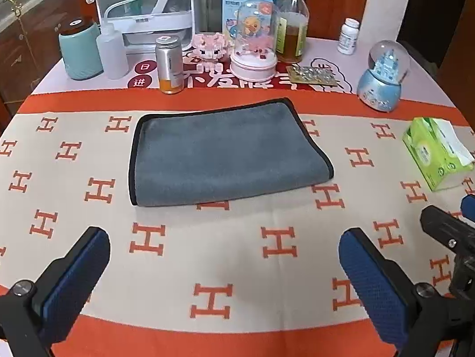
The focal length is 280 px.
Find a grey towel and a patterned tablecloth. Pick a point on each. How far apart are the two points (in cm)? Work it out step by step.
Grey towel: pixel (228, 153), depth: about 43.4 cm
Patterned tablecloth: pixel (178, 274), depth: about 31.6 cm
Gap across the image: about 16.2 cm
Depth gap = 43.4 - 31.6 = 11.8 cm
Straight-line distance = sqrt(gap across the image^2 + depth gap^2) = sqrt(16.2^2 + 11.8^2) = 20.0 cm
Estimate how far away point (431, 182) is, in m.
0.390
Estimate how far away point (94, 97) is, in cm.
55.4
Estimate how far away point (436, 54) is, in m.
2.183
